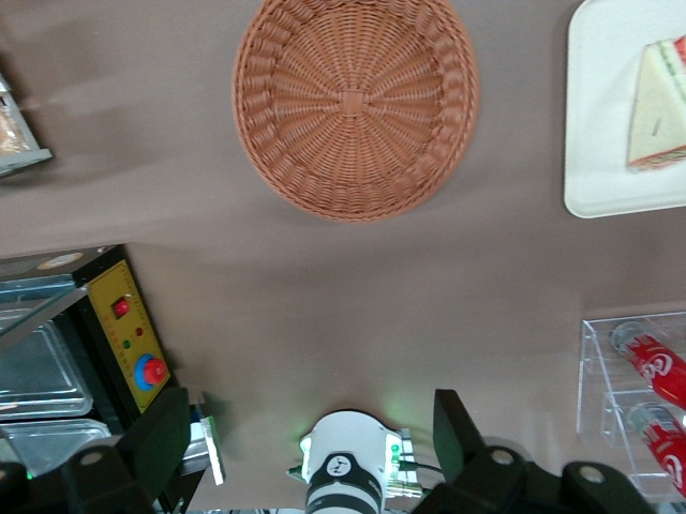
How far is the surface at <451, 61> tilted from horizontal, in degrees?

59

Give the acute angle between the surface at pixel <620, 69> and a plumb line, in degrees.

90

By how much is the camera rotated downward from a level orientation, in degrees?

66

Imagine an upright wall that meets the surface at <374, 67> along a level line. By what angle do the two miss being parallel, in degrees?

89

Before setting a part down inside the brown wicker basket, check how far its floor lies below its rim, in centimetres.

4.5

